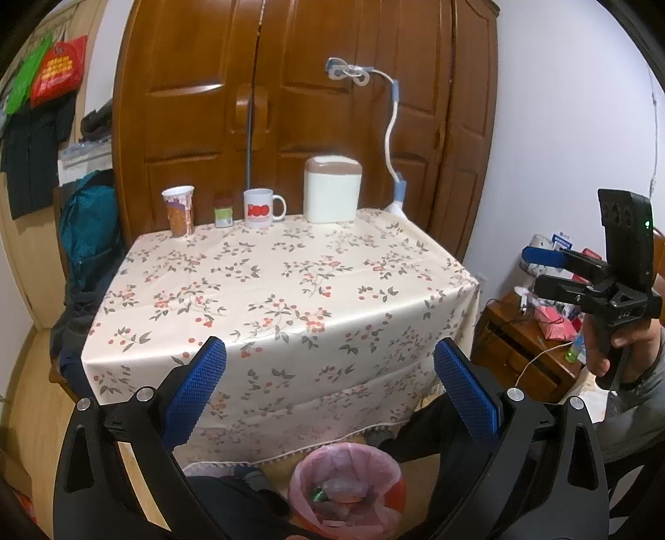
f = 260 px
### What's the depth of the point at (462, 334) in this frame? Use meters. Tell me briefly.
From where the picture was taken, the point at (462, 334) is about 0.569 m away.

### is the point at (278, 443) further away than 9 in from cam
Yes.

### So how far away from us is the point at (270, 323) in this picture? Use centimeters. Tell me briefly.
Along the camera's viewing axis, the point at (270, 323) is 36.5 cm out.

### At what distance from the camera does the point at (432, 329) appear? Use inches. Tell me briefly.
The camera sees the point at (432, 329) at a depth of 20.0 in.

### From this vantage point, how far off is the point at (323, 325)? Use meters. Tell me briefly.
The point at (323, 325) lies at roughly 0.376 m from the camera.

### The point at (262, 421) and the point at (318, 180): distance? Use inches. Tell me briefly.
The distance from the point at (262, 421) to the point at (318, 180) is 24.0 in.

